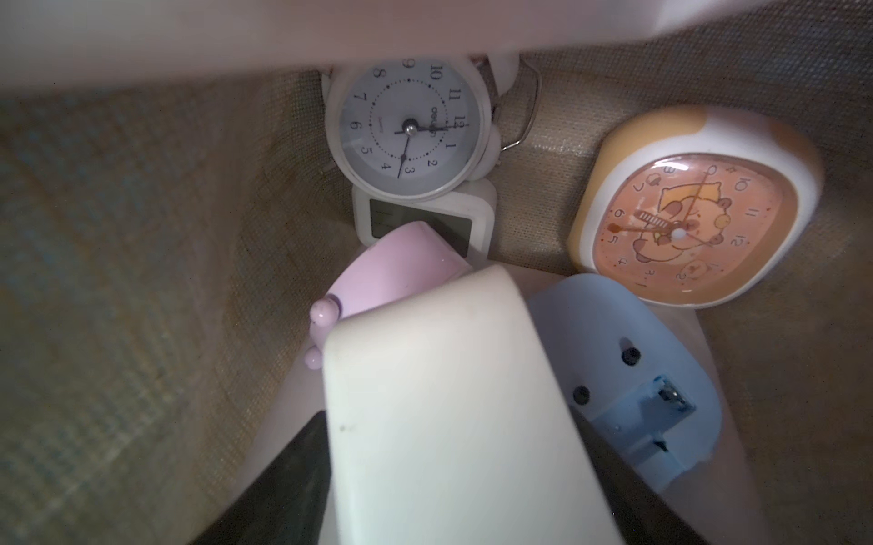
Horizontally, the alarm clock @ (704,188) is offset from the gripper to the right.
The along-axis distance from the fingertips to the alarm clock @ (704,188) works out to 3.5 in.
Judging by the wrist camera, the tool tip reaches alignment with the alarm clock @ (704,188) by moving up.
